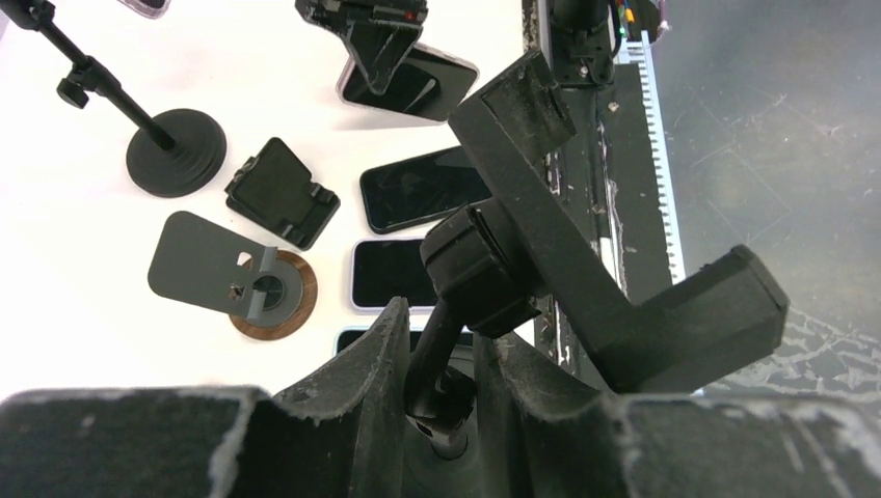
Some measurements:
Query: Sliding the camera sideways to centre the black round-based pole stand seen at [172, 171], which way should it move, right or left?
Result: left
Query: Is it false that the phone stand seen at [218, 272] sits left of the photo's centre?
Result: no
